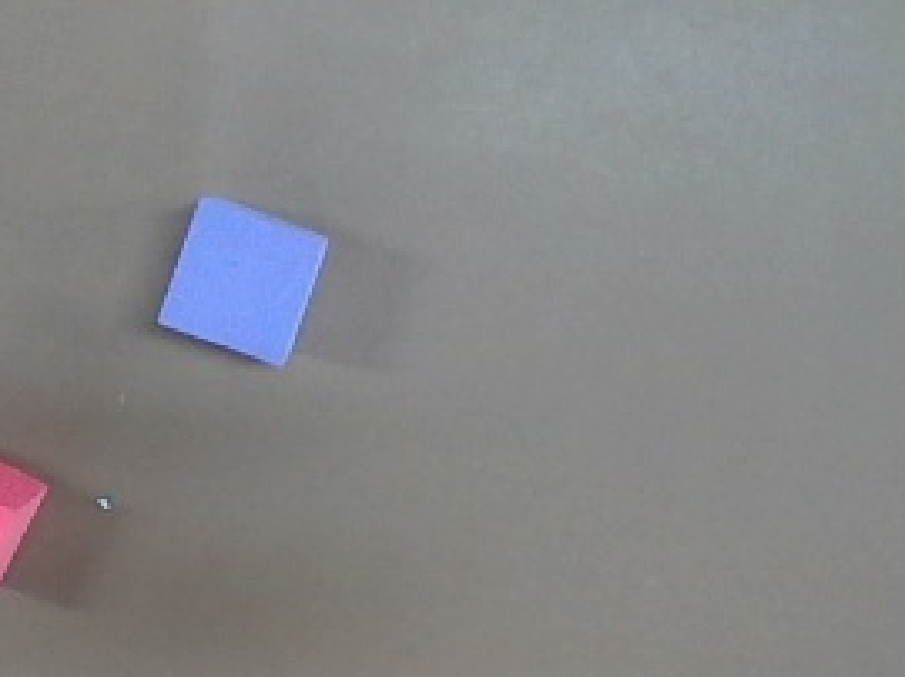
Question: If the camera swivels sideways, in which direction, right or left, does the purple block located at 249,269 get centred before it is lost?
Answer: left

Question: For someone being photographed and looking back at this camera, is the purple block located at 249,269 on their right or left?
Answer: right

